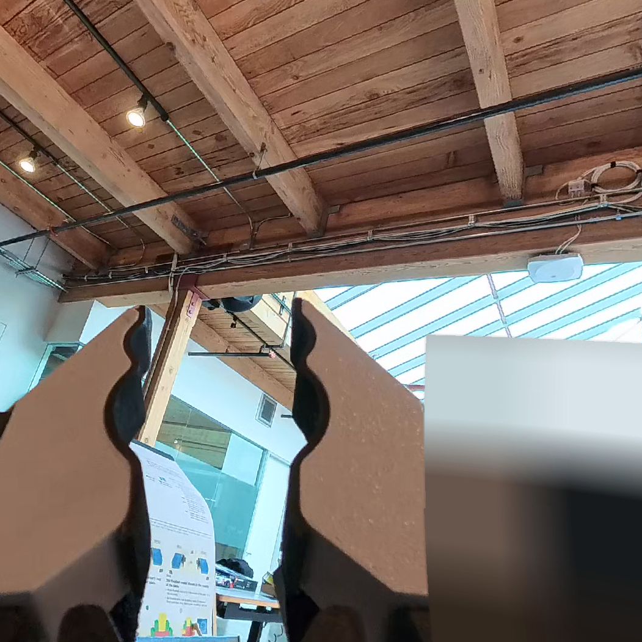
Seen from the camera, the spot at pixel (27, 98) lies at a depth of 111.5in.
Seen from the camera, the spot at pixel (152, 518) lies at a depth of 29.8in.
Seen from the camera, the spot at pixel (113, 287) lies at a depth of 181.5in.
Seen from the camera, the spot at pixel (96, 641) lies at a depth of 2.0in.
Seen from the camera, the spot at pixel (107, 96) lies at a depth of 122.0in.
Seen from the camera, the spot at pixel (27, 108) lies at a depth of 113.1in.
